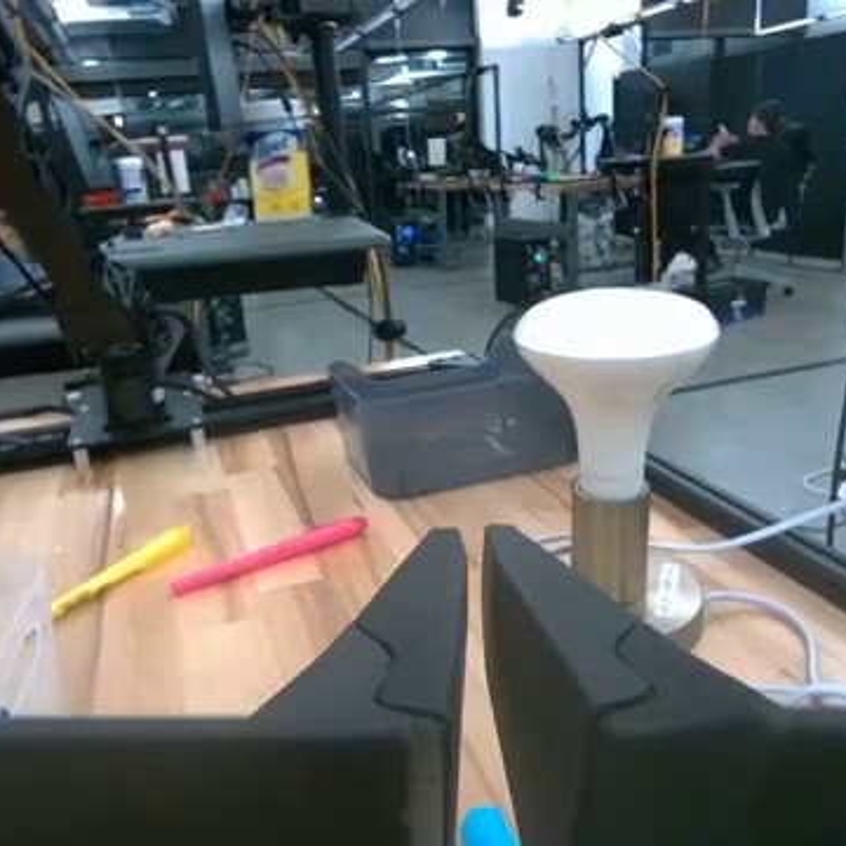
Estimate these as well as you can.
Across the image, toward the lamp seen at (614, 341), which way does the pink marker seen at (344, 529) need to go? Left or right? Answer in JSON. Answer: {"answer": "right"}
On screen, must the pink marker seen at (344, 529) move down or up to reach the lamp seen at (614, 341)? Answer in JSON. Answer: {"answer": "up"}
depth check: moving the lamp seen at (614, 341) to the pink marker seen at (344, 529), does it go closer to the camera or farther from it? Answer in JSON. Answer: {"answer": "farther"}
